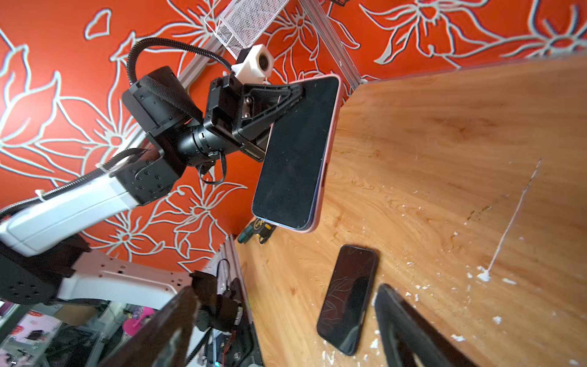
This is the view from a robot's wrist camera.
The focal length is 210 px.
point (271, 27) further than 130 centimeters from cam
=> Nope
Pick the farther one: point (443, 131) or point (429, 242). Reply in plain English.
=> Between point (443, 131) and point (429, 242), the object deeper in the scene is point (443, 131).
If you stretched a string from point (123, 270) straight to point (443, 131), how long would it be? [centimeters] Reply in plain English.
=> Point (443, 131) lies at a distance from point (123, 270) of about 65.7 centimeters.
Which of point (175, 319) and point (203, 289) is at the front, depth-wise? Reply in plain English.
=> Of the two, point (175, 319) and point (203, 289), the one nearest the camera is point (175, 319).
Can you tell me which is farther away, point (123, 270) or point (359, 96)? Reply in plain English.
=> Between point (359, 96) and point (123, 270), the one that lies farther from the camera is point (359, 96).
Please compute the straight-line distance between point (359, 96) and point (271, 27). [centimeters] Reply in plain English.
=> Taking depth into account, point (359, 96) and point (271, 27) are 35.6 centimeters apart.
